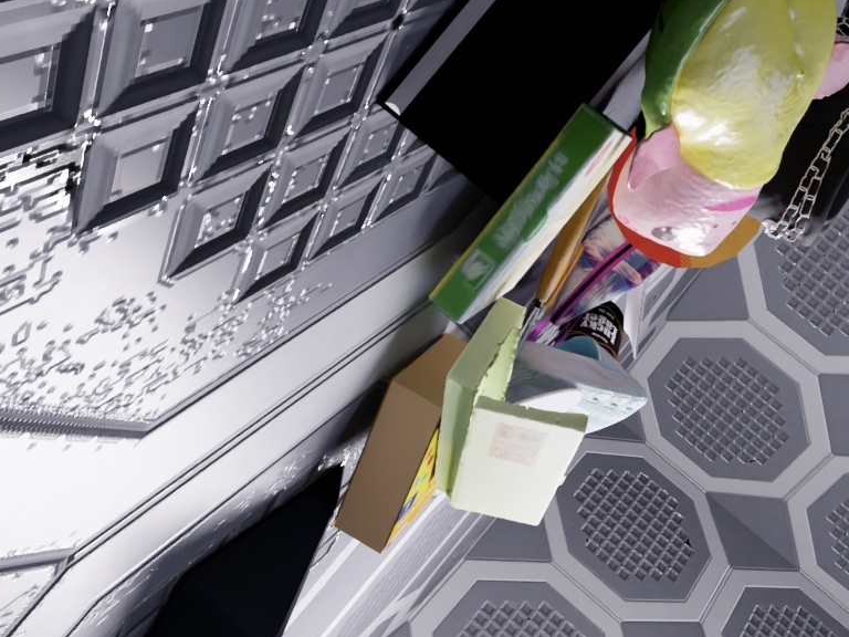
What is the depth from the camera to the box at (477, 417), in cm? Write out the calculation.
Edge pixels: (510, 300), (510, 521)
Real size across the view ≈ 14.4 cm
Apparent size = 521 − 300 = 221 px
Focal length ≈ 1010 px
Depth = focal length × real size / apparent size = 1010 × 14.4 / 221 = 65.8 cm
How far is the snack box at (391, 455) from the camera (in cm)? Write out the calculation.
Edge pixels: (454, 334), (366, 546)
Real size across the view ≈ 15.9 cm
Apparent size = √((454 − 366)² + (546 − 334)²) = 230 px
Depth = focal length × real size / apparent size = 1010 × 15.9 / 230 = 69.8 cm
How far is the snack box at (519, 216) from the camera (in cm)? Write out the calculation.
Edge pixels: (609, 120), (451, 319)
Real size across the view ≈ 15.1 cm
Apparent size = √((609 − 451)² + (319 − 120)²) = 254 px
Depth = focal length × real size / apparent size = 1010 × 15.1 / 254 = 60.0 cm
